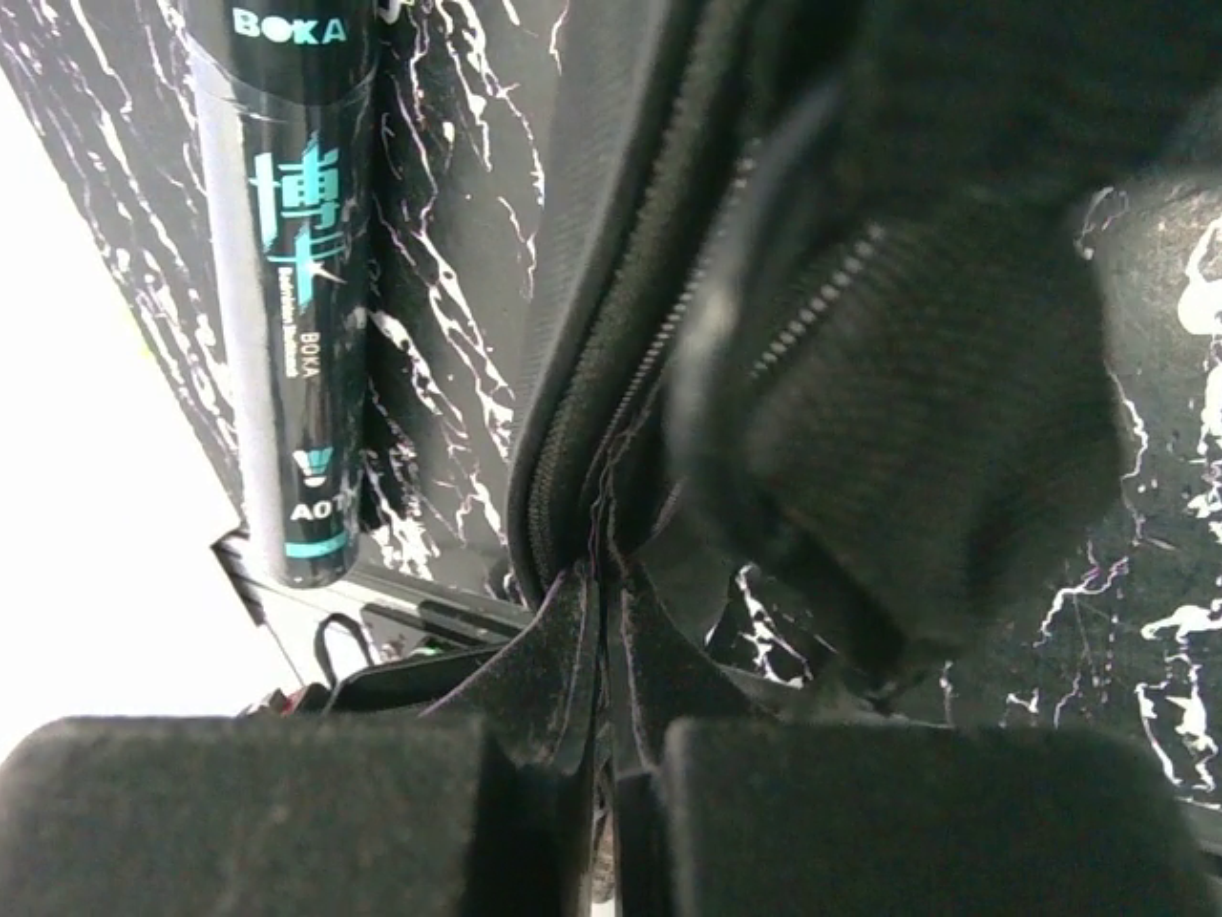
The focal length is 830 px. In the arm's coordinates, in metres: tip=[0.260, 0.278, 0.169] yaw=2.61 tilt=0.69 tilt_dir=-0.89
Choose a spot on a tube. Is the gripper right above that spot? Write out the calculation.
Tube: pixel (279, 52)
Where the gripper would land: (925, 295)
Gap right in the picture: about -0.215 m
Gap up in the picture: about 0.052 m
Picture right, in the arm's axes = (cos(yaw), sin(yaw)) = (cos(2.61), sin(2.61)) = (-0.862, 0.507)
Picture up, in the arm's axes = (-sin(yaw), cos(yaw)) = (-0.507, -0.862)
Move = gap right * picture right + gap up * picture up = -0.215 * (-0.862, 0.507) + 0.052 * (-0.507, -0.862) = (0.159, -0.154) m
Target = tip + move = (0.260, 0.278) + (0.159, -0.154) = (0.419, 0.124) m
Length of the move = sqrt(0.159^2 + (-0.154)^2) = 0.221 m
Lined up (within 0.02 m)? 0.221 >= 0.02, so no
